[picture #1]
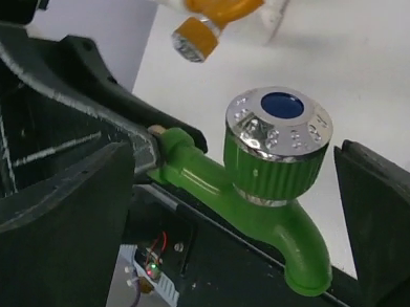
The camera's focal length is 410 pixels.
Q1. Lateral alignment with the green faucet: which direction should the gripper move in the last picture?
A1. Right

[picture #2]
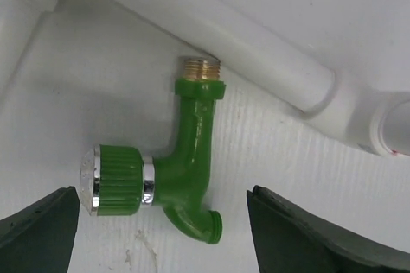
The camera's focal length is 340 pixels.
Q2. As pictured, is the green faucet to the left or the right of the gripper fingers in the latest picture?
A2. Left

